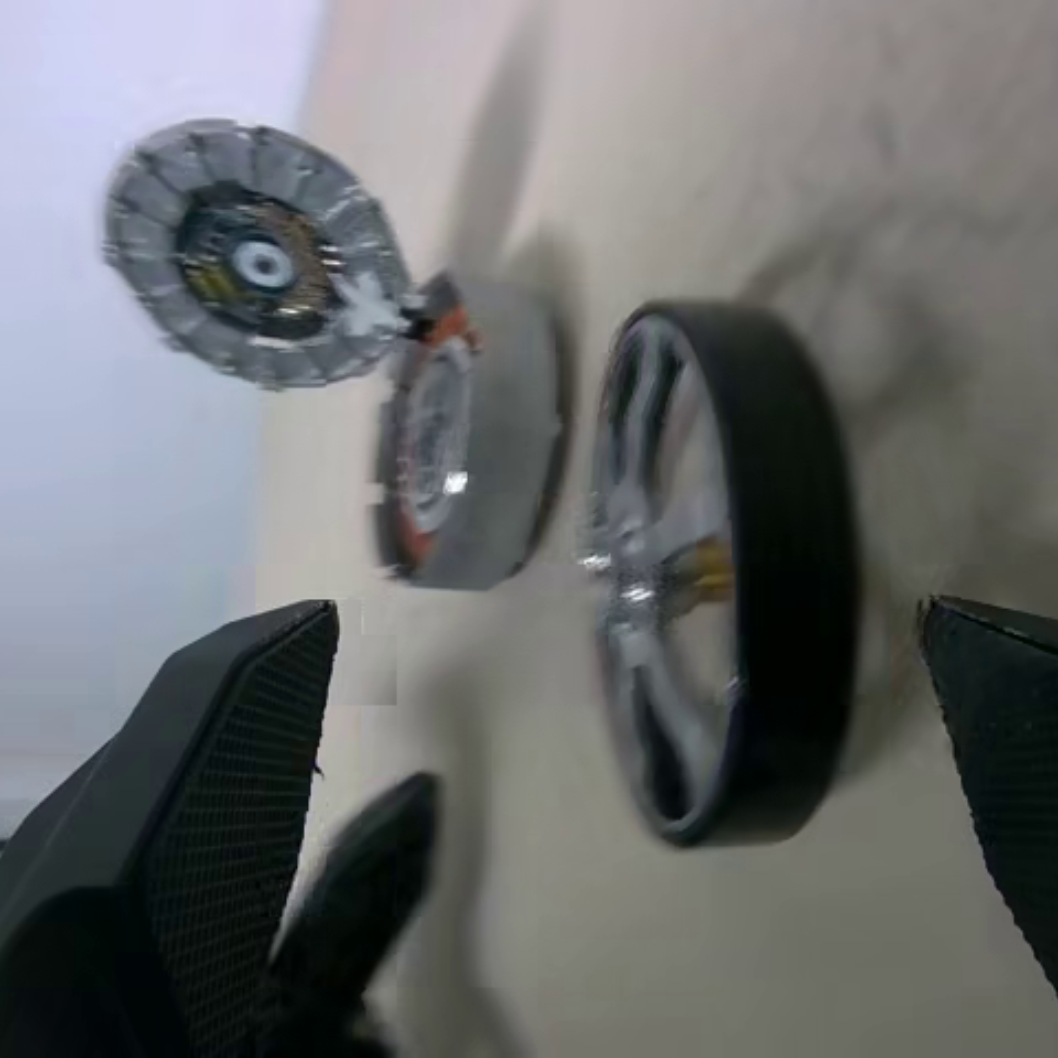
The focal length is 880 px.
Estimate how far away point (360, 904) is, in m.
0.249
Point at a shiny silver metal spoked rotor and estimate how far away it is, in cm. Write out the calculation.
Pixel: (657, 556)
Edges: (642, 318), (676, 828)
Size in the image = √((676 − 642)² + (828 − 318)²) = 511 px
Actual size ≈ 7.7 cm
Distance = focal length × actual size / size in the image = 880 × 7.7 / 511 = 13.3 cm
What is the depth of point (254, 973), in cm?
7.5
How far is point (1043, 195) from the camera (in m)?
0.114
